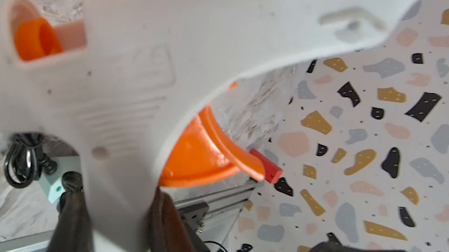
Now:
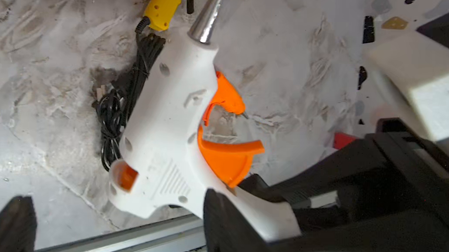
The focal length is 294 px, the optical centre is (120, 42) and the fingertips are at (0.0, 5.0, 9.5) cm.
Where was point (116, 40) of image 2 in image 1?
[74, 2]
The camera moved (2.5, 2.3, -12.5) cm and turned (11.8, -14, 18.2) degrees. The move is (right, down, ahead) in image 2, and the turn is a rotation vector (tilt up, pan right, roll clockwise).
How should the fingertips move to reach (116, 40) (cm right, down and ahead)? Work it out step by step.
Same point in image 1: (74, 2)
Lens distortion: small
With the camera's turn undone = (74, 2) rotated by (-11.8, 14, -18.2) degrees = (145, 67)
Parallax in x = 145 - 116 = 29 px
Pixels from centre = 145 - 120 = 25 px
Depth = (focal length * move right - pixels from centre * move ahead) / parallax = (294 * 2.5 - 25 * (-12.5)) / 29 = (735 - (-312.5)) / 29 = 1047.5 / 29 = 36.1 cm
Right of the camera = (x - centre x) * depth / focal length = (116 - 120) * 36.1 / 294 = -0.5 cm
Down from the camera = (y - centre y) * depth / focal length = (40 - 42) * 36.1 / 294 = -0.2 cm
Offset = (right, down, depth) - fingertips = (-0.5, -0.2, 36.1) - (0.0, 5.0, 9.5) = (-0.5, -5.2, 26.6) cm
Between the fingers? no
